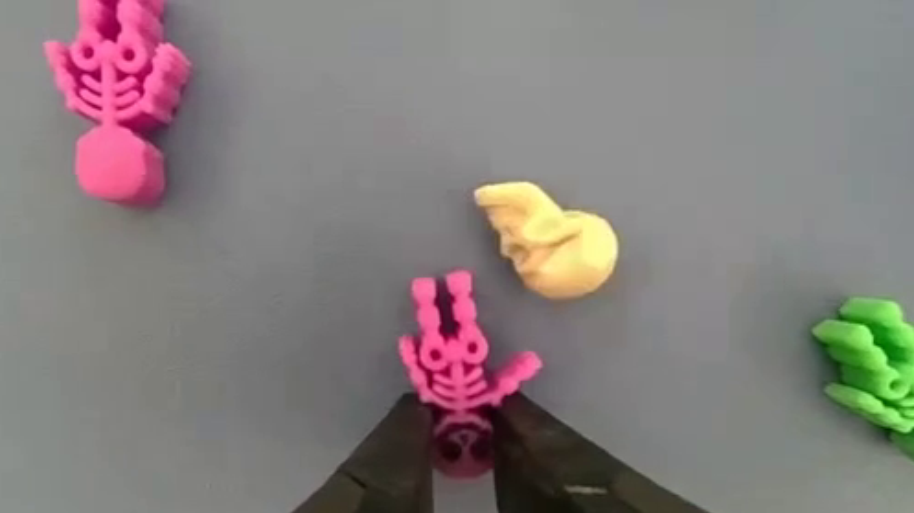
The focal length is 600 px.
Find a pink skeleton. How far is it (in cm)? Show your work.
Pixel: (122, 70)
Endpoints: (71, 111), (185, 82)
Apparent size = sqrt((185 - 71)^2 + (111 - 82)^2) = 118 px
Real size ≈ 1.8 cm
Depth = focal length * real size / apparent size = 600 * 1.8 / 118 = 9.2 cm
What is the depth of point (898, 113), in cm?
10.2
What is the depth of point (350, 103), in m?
0.10
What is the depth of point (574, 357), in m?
0.11
